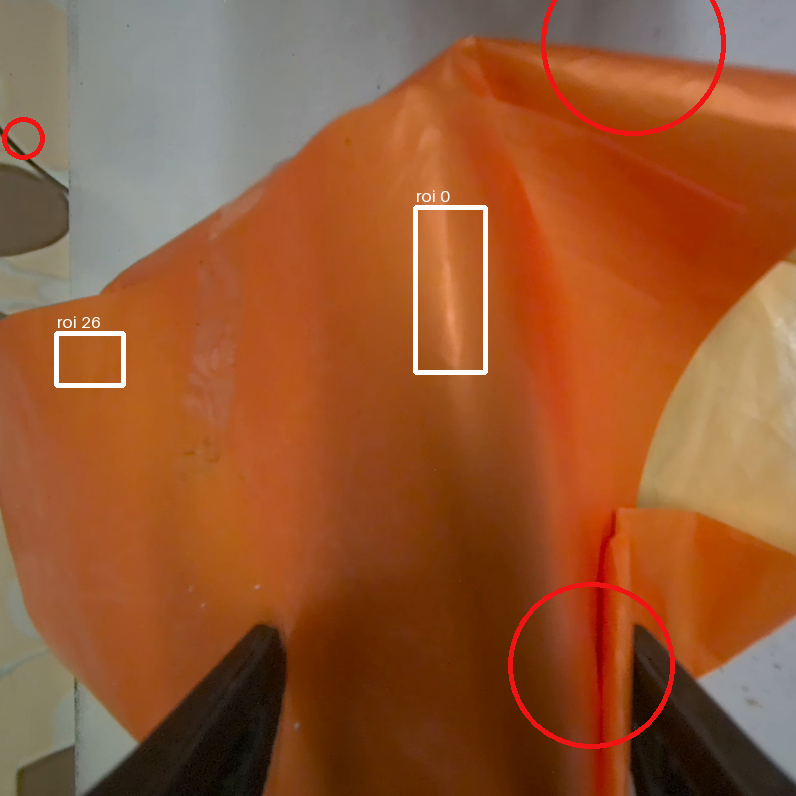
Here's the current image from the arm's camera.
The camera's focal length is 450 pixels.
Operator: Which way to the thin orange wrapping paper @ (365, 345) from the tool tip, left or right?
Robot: left
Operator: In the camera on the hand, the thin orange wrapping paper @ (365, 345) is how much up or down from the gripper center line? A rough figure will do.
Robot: up 59 millimetres
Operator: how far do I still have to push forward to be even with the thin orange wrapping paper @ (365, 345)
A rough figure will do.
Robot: 14 millimetres
